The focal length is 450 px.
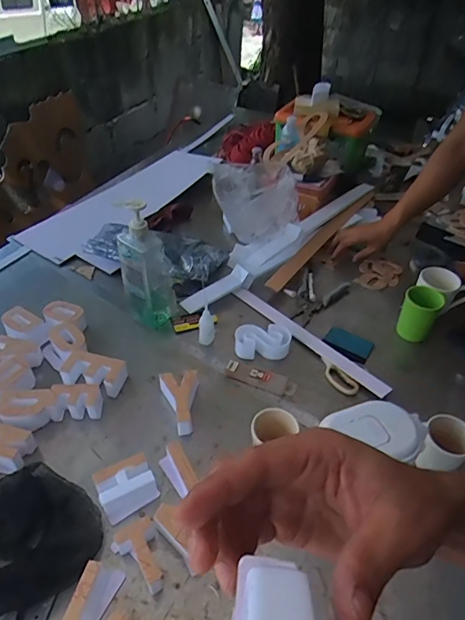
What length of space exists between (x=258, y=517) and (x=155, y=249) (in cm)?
72.8

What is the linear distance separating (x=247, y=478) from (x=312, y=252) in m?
1.023

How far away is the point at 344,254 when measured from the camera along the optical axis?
118.3 cm

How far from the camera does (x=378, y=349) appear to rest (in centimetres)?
94.8

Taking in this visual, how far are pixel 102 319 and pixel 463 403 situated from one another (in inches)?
30.41

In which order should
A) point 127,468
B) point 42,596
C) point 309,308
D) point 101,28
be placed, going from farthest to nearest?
point 101,28, point 309,308, point 127,468, point 42,596

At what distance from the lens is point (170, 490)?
71.7cm

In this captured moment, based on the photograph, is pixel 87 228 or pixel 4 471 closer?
pixel 4 471

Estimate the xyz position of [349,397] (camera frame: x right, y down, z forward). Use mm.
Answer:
(226, 170, 863)

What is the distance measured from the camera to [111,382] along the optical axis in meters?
0.827

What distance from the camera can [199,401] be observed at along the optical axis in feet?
2.796

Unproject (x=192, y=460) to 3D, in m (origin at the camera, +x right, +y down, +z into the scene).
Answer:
(-0.068, 0.255, 0.758)

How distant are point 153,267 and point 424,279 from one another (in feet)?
1.905

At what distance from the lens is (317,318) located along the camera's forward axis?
1006 millimetres

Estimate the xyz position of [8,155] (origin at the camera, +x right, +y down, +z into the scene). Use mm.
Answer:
(-1018, -699, 2024)

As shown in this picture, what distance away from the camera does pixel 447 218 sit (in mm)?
1091

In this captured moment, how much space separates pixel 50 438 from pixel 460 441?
2.311ft

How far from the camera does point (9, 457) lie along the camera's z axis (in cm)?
71.0

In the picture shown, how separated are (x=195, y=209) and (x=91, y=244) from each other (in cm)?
35.0

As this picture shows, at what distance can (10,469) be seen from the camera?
2.403 feet

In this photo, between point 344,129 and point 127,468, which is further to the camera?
point 344,129

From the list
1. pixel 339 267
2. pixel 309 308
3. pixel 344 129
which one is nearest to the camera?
pixel 309 308

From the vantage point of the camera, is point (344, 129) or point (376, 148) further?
point (376, 148)
